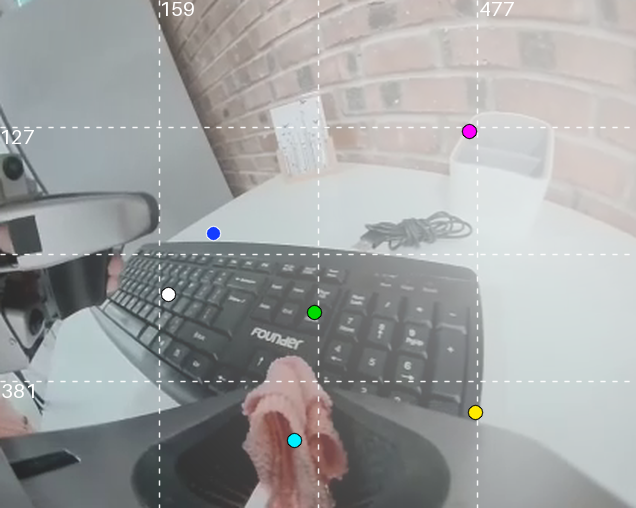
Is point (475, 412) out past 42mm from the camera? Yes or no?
Yes
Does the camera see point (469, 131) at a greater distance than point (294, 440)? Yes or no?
Yes
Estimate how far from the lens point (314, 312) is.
Estimated at 144mm.
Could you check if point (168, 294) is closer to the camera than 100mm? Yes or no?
No
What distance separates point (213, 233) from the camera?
About 326mm from the camera.
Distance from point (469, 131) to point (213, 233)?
I get 357mm.
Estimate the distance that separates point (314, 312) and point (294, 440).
Looks like 82mm.
